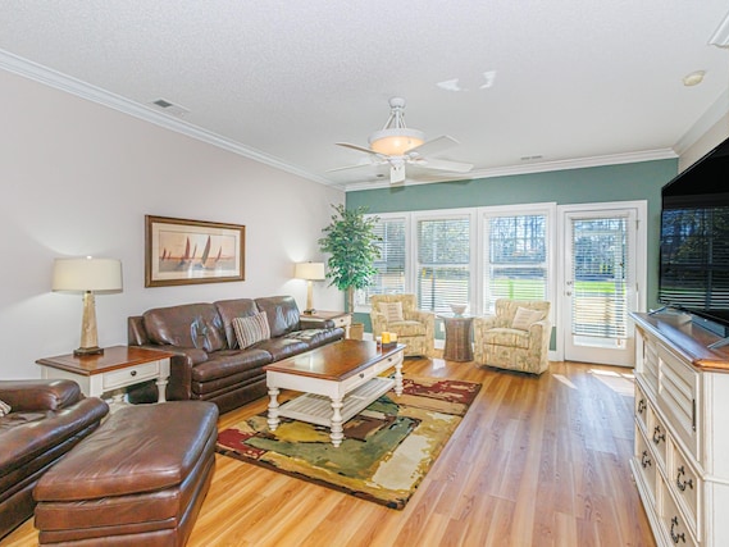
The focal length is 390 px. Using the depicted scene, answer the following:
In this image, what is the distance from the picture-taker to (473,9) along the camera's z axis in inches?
86.1

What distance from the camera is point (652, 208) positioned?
4926 mm

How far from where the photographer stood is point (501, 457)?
2747 mm

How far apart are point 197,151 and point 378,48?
2585 millimetres

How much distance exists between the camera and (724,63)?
108 inches

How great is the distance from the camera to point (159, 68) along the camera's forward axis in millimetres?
2879

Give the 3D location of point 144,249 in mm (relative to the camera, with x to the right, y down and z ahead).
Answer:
(-2132, -236, 3816)

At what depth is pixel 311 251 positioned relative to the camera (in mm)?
6313

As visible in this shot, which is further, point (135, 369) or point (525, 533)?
point (135, 369)

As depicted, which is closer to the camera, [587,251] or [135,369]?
[135,369]

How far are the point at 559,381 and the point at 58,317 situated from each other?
4.97 metres

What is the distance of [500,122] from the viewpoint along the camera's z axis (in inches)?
154

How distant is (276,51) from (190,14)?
556 millimetres

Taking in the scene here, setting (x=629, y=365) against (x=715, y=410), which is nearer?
(x=715, y=410)

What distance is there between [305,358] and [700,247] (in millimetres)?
2822

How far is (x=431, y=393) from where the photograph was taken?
4040mm

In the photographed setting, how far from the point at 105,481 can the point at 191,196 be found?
3.20m

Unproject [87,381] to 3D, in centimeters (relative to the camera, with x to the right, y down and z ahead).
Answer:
(-187, 73, 267)

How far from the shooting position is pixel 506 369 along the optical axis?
4905 millimetres

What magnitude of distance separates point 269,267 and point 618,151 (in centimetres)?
473

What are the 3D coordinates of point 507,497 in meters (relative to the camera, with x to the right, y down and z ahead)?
(0.84, 1.31, 2.29)

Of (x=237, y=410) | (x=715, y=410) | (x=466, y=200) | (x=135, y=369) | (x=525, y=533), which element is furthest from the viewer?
(x=466, y=200)

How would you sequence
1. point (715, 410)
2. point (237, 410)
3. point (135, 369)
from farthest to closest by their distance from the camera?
point (237, 410), point (135, 369), point (715, 410)
